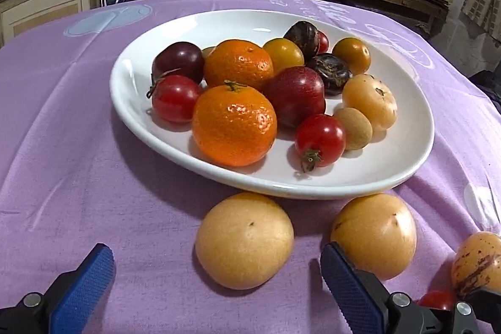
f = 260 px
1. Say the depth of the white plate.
about 14.3 cm
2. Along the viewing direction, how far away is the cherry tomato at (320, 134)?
about 13.2 cm
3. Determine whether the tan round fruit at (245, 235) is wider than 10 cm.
no
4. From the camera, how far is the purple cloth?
about 15.8 cm
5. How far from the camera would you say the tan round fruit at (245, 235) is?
about 10.7 cm
